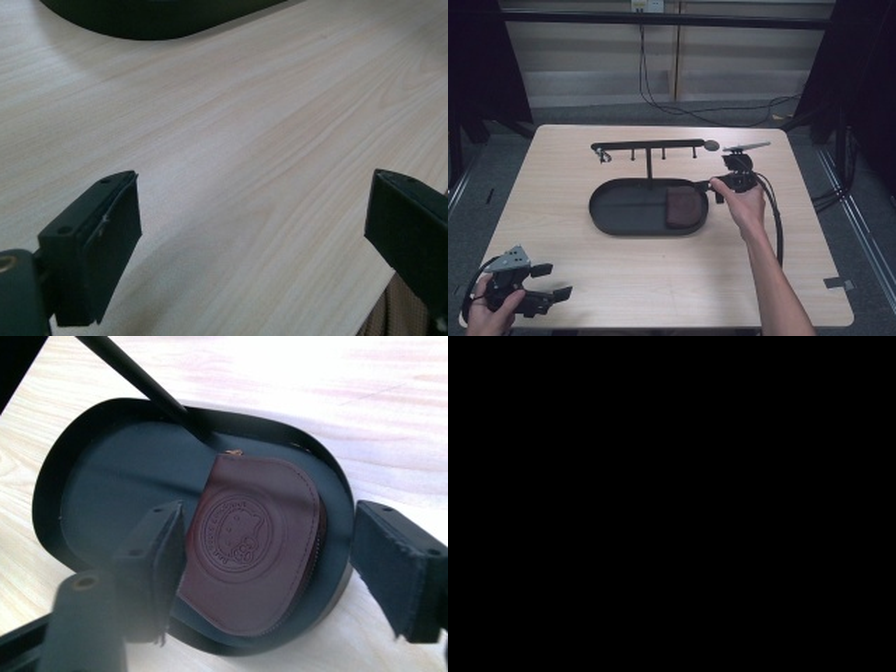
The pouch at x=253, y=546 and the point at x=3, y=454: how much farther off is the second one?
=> approx. 22.9 cm
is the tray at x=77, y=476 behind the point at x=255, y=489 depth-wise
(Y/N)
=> Y
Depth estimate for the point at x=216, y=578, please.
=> approx. 18.6 cm
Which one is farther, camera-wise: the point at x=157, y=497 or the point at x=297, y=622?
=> the point at x=157, y=497
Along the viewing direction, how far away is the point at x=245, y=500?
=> approx. 18.9 cm
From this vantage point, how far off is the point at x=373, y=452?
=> approx. 19.5 cm
